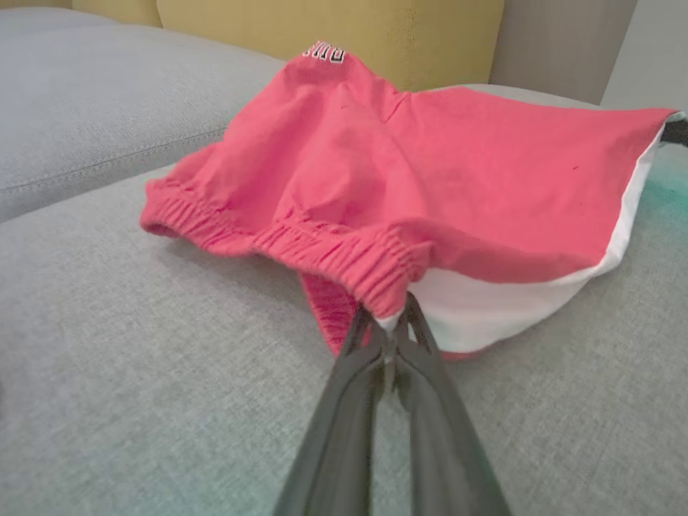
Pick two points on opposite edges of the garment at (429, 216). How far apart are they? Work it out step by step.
Physical size ≈ 23.8 cm
Edges: (175, 167), (622, 254)
Apparent size = √((622 - 175)² + (254 - 167)²) = 455 px
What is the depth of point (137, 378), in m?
0.12
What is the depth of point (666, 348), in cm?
15.2
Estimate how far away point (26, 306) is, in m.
0.15
